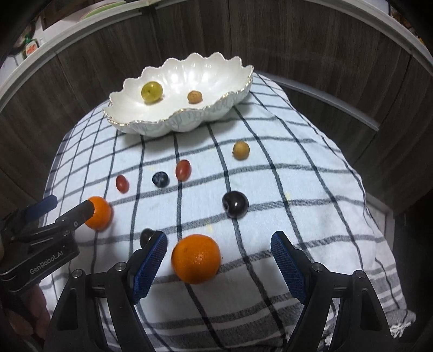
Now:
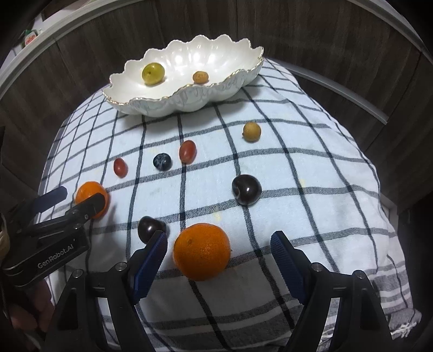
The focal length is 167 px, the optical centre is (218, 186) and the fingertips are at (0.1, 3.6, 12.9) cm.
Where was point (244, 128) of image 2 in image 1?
[234, 147]
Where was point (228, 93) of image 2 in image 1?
[219, 114]
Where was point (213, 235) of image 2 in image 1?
[205, 244]
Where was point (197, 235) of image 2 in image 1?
[191, 244]
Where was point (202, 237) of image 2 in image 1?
[196, 246]
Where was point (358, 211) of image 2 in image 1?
[341, 219]
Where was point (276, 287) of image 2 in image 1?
[264, 290]
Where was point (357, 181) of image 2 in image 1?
[341, 192]
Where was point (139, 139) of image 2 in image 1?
[139, 157]
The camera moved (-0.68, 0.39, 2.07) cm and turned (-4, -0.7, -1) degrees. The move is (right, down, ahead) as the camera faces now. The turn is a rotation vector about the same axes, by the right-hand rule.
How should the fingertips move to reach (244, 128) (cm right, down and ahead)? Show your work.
Same point in image 1: (234, 147)
Lens distortion: small
With the camera's turn undone = (234, 147) rotated by (4, 0.7, 1) degrees = (237, 135)
Shift in x = 237 - 244 = -7 px, too small to triangulate
Estimated depth ~ 18.7 cm
Right of the camera ~ 3.0 cm
Down from the camera ~ -6.8 cm
Offset = (right, down, depth) - fingertips = (3.0, -6.8, 18.7) - (0.1, 3.6, 12.9) = (2.9, -10.4, 5.8) cm
Is that point where the fingertips would close? no
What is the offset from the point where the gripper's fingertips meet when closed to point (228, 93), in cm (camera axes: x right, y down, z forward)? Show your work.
Same point in image 1: (219, 114)
Lens distortion: too large to triangulate
Estimated depth ~ 19.6 cm
Right of the camera ~ 1.3 cm
Down from the camera ~ -12.3 cm
Offset = (right, down, depth) - fingertips = (1.3, -12.3, 19.6) - (0.1, 3.6, 12.9) = (1.2, -15.9, 6.7) cm
Is that point where the fingertips would close? no
